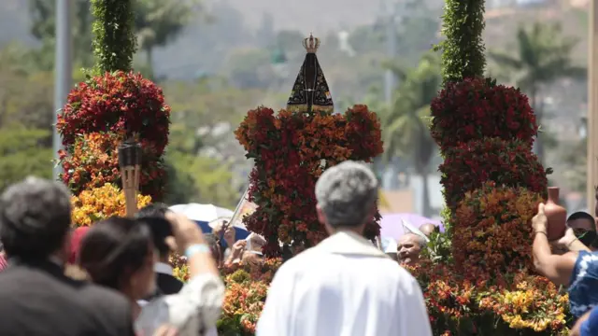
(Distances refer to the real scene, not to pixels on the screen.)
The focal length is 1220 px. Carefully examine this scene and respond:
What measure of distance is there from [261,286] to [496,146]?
7.40 feet

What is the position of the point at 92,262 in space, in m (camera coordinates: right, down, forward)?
(-0.73, 0.33, 4.31)

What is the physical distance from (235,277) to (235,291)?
20.8 inches

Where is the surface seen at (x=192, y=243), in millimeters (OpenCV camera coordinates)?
(-403, 286, 4648)

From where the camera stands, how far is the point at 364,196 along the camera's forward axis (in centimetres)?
480

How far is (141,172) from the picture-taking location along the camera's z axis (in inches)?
407

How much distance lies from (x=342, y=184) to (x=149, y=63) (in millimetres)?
64058

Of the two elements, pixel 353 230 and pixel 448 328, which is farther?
pixel 448 328

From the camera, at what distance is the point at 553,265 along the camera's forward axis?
5789 mm

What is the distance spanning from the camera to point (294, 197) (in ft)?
33.3

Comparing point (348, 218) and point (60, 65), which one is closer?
point (348, 218)

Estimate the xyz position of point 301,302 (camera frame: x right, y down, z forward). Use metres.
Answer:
(0.01, 0.52, 4.70)

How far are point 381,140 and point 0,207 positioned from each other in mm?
6463

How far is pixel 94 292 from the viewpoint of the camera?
13.1 feet

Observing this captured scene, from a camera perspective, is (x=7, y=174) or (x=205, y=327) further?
(x=7, y=174)

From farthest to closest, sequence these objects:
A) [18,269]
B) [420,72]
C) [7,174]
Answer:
1. [420,72]
2. [7,174]
3. [18,269]

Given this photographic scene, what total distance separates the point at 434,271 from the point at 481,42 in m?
2.74

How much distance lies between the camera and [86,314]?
3.95m

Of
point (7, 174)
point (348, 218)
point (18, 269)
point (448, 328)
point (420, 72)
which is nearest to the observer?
point (18, 269)

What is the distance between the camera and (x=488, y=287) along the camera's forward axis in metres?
8.96

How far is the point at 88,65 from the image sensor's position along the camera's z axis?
64500 millimetres

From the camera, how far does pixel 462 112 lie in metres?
10.3

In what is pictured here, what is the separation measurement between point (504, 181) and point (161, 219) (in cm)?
536
